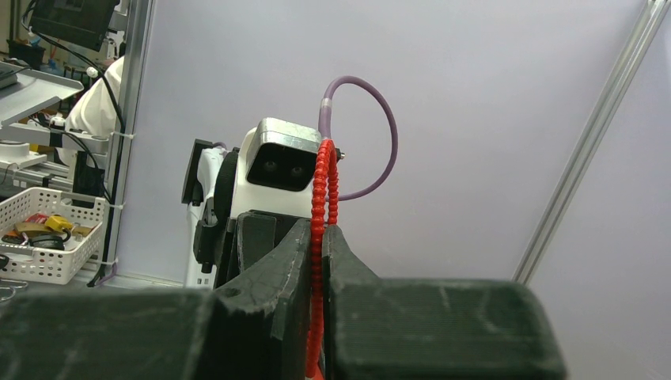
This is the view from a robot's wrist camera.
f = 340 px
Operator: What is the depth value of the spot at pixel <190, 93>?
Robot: It's roughly 27.6 in from the lens.
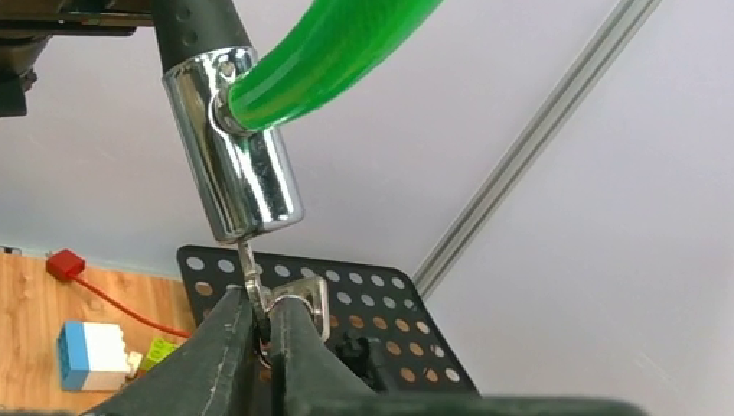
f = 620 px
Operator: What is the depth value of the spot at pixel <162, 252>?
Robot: It's roughly 32.7 in from the lens.
